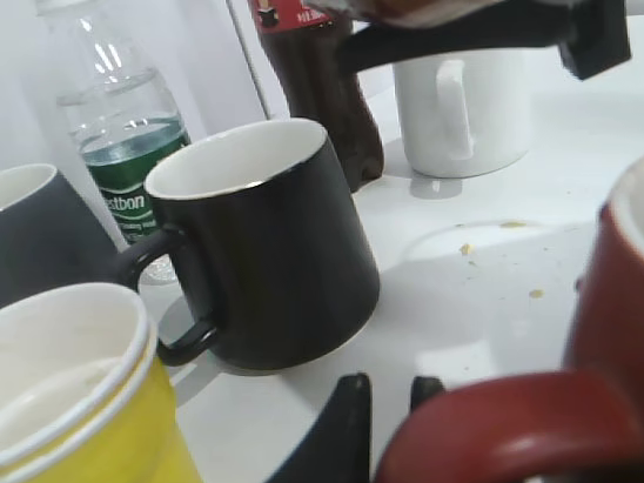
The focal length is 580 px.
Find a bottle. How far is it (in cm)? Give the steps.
Pixel: (115, 102)
Endpoints: (70, 129), (163, 82)
Size in the image = √((163 − 70)² + (129 − 82)²) = 104 px
Actual size ≈ 5.2 cm
Depth = focal length × actual size ÷ size in the image = 580 × 5.2 ÷ 104 = 29.0 cm
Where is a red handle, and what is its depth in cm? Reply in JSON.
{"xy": [489, 435], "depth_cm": 6.9}
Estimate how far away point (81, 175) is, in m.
0.35
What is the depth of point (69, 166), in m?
0.36
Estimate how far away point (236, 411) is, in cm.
23.6
